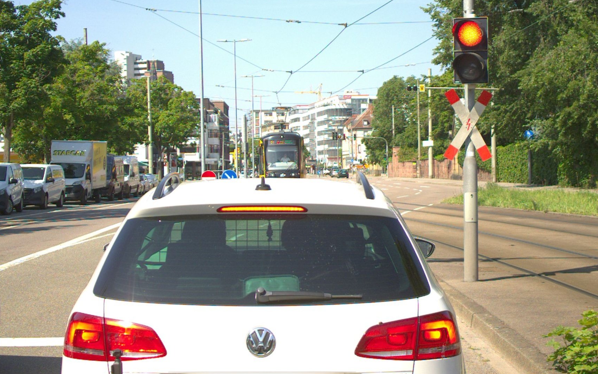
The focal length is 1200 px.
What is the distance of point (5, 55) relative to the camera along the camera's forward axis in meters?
55.9

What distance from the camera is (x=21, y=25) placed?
182ft

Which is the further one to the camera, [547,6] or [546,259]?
[547,6]

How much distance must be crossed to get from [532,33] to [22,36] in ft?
78.1

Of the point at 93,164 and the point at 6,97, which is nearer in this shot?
the point at 6,97

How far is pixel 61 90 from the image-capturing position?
54.9 metres

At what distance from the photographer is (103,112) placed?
72.4 metres

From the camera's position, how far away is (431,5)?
63.0m

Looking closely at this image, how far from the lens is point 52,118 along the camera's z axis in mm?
63540

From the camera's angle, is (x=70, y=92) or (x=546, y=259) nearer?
(x=546, y=259)

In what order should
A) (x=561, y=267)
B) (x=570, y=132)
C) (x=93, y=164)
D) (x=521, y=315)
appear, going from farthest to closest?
1. (x=93, y=164)
2. (x=570, y=132)
3. (x=561, y=267)
4. (x=521, y=315)

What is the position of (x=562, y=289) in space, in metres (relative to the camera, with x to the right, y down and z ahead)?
(2.88, 1.11, 13.08)

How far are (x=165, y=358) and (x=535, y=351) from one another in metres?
4.96

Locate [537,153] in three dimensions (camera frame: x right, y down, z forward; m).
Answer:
(13.94, -1.96, 69.94)

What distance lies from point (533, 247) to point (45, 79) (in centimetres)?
3790

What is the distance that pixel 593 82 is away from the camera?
51397 mm

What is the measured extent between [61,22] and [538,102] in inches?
925

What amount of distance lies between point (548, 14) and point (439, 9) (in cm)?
717

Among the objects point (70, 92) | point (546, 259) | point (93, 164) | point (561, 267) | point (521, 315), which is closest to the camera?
point (521, 315)

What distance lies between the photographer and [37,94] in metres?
54.7

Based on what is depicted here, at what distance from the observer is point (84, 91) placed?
65.9 meters

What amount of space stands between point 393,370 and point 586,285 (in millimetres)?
9407

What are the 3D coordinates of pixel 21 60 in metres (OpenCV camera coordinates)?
(-12.74, -5.79, 54.93)
